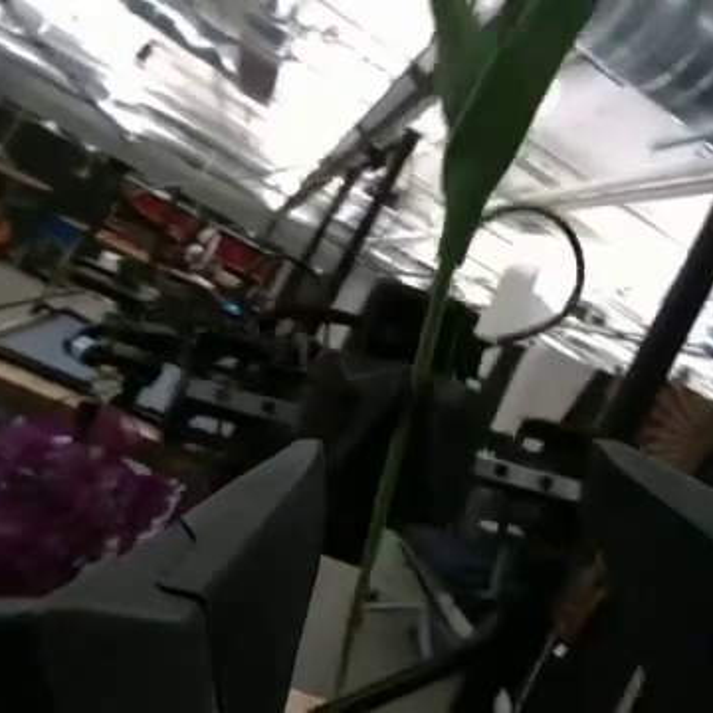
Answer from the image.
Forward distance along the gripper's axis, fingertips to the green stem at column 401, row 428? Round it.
Approx. 3in.

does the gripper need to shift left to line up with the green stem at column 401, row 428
yes

